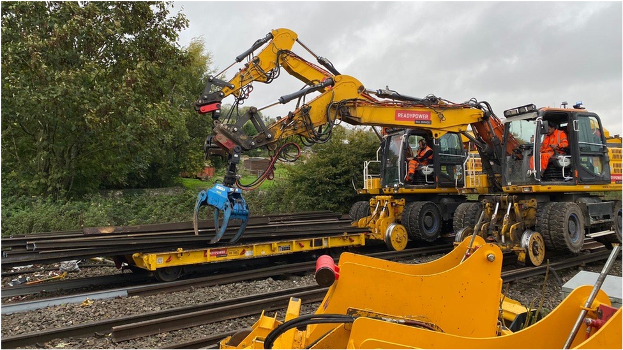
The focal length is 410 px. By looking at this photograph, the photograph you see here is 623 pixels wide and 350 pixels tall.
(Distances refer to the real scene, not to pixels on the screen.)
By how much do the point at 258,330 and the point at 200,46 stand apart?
84.0 ft

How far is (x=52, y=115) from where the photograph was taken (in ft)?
14.1

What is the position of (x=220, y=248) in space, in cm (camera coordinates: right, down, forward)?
(-165, 133, 743)

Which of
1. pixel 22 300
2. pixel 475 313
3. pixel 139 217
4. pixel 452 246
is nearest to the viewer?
pixel 475 313

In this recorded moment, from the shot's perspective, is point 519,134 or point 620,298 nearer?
point 620,298

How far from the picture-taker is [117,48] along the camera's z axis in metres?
11.5

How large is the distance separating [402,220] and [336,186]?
541 cm

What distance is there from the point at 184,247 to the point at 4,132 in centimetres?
667

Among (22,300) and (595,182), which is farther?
(595,182)

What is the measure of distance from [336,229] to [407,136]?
364 centimetres

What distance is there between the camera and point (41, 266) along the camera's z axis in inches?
323

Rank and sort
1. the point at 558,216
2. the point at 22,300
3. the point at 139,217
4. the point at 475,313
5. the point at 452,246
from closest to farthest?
the point at 475,313 → the point at 22,300 → the point at 558,216 → the point at 452,246 → the point at 139,217

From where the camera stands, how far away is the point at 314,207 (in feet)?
52.1

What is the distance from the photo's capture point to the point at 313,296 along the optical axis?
6258mm

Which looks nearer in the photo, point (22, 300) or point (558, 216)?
point (22, 300)

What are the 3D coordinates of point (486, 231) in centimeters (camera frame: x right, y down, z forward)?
(369, 120, 866)

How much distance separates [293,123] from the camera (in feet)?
24.8

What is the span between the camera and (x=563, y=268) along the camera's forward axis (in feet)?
27.4

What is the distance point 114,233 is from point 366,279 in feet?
17.7

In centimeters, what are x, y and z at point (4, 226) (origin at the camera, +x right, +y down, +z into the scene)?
(-78, 13, 105)

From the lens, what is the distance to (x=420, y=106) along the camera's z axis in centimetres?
894

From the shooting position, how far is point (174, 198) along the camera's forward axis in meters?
14.8

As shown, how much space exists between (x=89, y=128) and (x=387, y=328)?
24.0 ft
